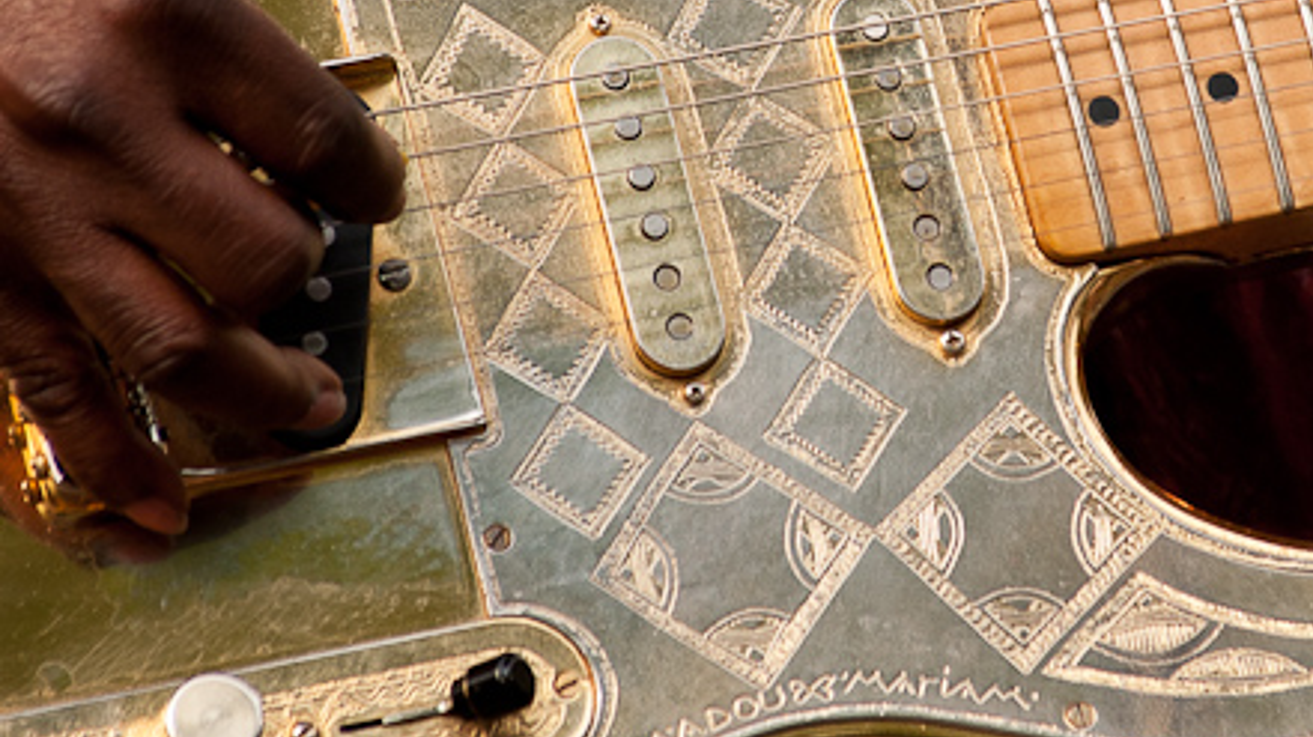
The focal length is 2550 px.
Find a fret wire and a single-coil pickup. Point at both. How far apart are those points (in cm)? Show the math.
Fret wire: at (1135, 111), depth ≈ 53.4 cm
Single-coil pickup: at (649, 207), depth ≈ 52.5 cm
Offset in the image plane ≈ 10.4 cm
Depth offset = 53.4 - 52.5 = 0.9 cm
Total distance = sqrt(offset in the image plane^2 + depth offset^2) = sqrt(10.4^2 + 0.9^2) = 10.4 cm
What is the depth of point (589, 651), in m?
0.501
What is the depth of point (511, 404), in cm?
51.4
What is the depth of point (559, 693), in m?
0.497
